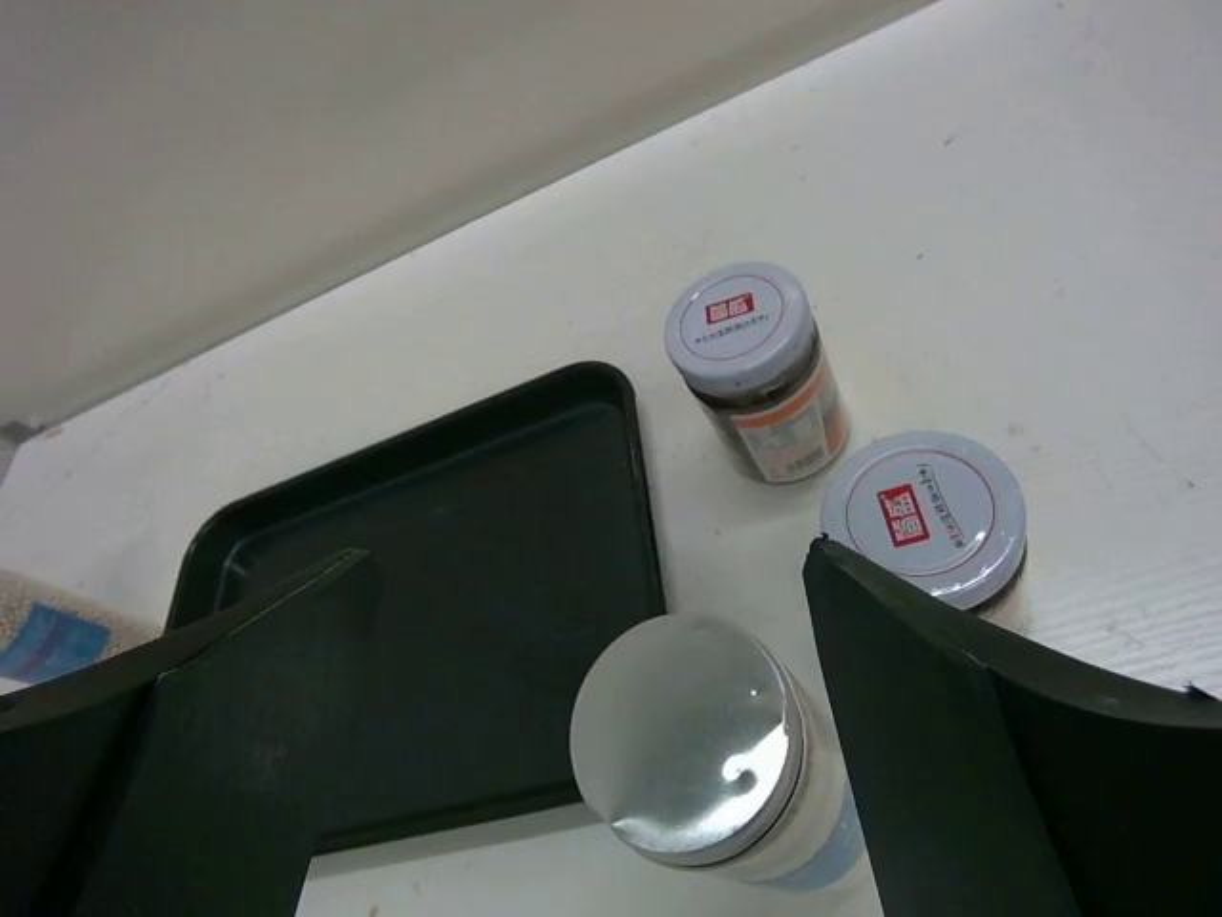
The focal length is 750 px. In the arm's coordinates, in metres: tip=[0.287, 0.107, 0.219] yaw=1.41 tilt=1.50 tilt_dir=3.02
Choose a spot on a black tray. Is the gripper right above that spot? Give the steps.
Black tray: pixel (503, 520)
Where the gripper would land: (684, 648)
Error right in the picture ≈ -0.160 m
Error up in the picture ≈ 0.157 m
Picture right, in the arm's axes = (cos(yaw), sin(yaw)) = (cos(1.41), sin(1.41)) = (0.160, 0.987)
Picture up, in the arm's axes = (-sin(yaw), cos(yaw)) = (-0.987, 0.160)
Move = error right × picture right + error up × picture up = -0.160 × (0.160, 0.987) + 0.157 × (-0.987, 0.160) = (-0.181, -0.133) m
Goal = tip + move = (0.287, 0.107) + (-0.181, -0.133) = (0.106, -0.026) m
Length of the move = √((-0.181)² + (-0.133)²) = 0.225 m
Lined up (within 0.02 m)? 0.225 ≥ 0.02, so no
